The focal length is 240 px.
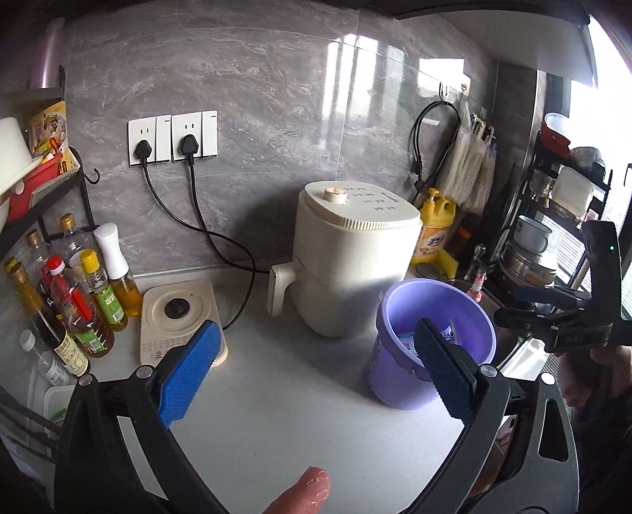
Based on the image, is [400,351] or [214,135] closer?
[400,351]

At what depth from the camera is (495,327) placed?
1.878 ft

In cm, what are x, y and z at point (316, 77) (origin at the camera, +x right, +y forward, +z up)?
(0.2, 38.2, 34.0)

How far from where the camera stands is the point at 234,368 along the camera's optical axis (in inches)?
14.64

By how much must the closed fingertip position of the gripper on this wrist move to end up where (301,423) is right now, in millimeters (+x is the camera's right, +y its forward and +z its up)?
(-22, 176, -225)

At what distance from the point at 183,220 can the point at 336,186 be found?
313mm

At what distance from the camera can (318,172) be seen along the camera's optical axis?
50.3 cm

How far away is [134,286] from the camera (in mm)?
407

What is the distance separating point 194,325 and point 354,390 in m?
0.312

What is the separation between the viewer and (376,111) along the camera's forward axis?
1.530ft

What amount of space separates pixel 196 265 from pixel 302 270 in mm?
259

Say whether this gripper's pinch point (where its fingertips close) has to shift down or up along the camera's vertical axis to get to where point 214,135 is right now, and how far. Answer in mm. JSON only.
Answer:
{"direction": "up", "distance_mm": 245}

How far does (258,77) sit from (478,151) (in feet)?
1.964

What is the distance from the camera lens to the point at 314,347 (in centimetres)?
43.6

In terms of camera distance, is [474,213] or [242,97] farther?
[474,213]

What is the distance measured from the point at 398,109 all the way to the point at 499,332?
679 millimetres

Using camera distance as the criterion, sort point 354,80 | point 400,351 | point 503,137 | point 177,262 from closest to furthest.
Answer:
1. point 400,351
2. point 354,80
3. point 177,262
4. point 503,137

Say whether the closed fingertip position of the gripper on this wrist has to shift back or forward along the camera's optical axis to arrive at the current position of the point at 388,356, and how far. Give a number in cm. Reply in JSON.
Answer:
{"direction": "forward", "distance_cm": 16.5}

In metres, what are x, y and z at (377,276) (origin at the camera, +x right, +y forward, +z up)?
(0.101, 0.385, -0.038)

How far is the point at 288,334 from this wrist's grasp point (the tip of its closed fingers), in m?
0.351

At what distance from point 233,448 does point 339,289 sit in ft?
0.997

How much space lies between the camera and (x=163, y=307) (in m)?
0.422

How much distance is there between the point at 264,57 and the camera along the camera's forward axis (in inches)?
12.81

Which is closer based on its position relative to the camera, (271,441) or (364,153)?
(271,441)

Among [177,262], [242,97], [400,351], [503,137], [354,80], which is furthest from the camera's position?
[503,137]

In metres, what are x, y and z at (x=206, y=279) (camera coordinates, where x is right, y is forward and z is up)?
(-0.249, 0.514, -0.060)

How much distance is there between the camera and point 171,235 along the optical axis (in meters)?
0.443
